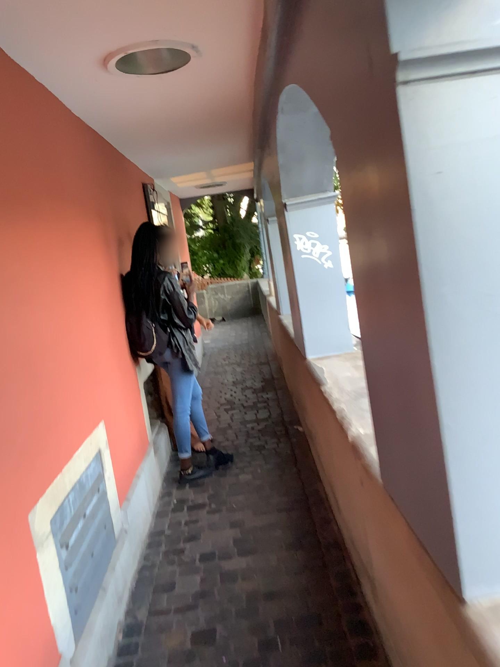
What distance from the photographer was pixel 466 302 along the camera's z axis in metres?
0.93

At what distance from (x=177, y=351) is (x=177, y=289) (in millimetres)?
394

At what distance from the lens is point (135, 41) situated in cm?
198

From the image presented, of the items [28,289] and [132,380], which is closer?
[28,289]

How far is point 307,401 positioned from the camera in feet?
11.4

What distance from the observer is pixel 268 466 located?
364 cm

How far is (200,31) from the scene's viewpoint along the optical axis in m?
2.00

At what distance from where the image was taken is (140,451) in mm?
3244

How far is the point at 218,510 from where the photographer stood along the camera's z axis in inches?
122

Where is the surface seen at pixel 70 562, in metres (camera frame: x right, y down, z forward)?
(-0.60, 0.79, 1.85)

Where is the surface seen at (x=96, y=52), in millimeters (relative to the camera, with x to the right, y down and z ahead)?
(-556, -999, 2021)

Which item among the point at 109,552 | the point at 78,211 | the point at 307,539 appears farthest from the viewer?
the point at 307,539

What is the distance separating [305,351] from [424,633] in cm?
226

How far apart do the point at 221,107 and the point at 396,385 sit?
2.17 metres

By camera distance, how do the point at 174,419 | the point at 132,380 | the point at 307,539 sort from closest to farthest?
the point at 307,539 < the point at 132,380 < the point at 174,419

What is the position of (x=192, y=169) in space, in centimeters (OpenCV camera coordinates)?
(-50, -140, 495)

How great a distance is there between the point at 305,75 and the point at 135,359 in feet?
6.67

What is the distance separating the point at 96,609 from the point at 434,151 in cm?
192

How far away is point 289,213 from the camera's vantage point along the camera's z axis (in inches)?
124

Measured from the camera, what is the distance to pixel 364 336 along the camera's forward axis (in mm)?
1420

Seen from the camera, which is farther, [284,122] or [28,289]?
[284,122]

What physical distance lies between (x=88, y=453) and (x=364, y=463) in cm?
106

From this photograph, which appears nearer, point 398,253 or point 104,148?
point 398,253
